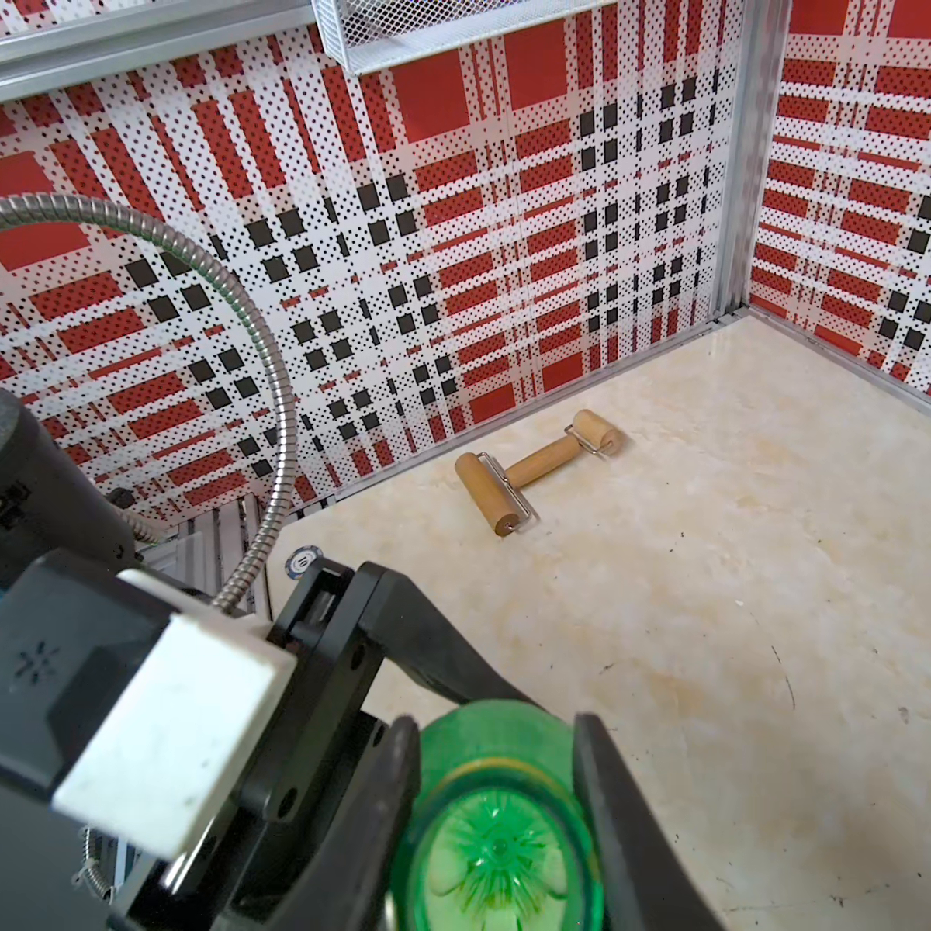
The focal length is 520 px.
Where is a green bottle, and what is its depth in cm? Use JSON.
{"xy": [496, 861], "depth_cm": 7.4}
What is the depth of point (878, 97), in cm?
53.6
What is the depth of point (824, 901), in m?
0.316
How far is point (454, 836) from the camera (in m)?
0.075
